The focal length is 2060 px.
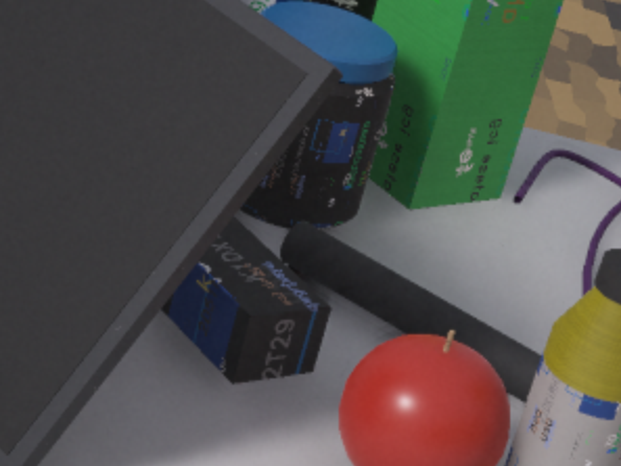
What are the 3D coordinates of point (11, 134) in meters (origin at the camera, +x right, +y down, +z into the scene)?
(-0.132, -0.043, 0.914)

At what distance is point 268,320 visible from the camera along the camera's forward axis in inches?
38.01

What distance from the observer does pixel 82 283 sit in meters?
0.860

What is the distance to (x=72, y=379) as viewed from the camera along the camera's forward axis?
0.843 m

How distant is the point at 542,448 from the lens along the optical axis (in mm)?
902

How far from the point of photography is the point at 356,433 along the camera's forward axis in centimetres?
89.8

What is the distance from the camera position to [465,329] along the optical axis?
3.381 ft

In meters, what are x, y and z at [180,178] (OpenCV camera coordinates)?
(-0.054, -0.023, 0.855)

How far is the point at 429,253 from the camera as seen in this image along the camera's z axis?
1.149 metres

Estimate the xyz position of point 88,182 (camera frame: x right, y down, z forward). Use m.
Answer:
(-0.094, -0.021, 0.880)

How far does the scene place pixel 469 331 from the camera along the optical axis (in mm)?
1030

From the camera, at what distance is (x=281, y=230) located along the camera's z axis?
1.129 meters
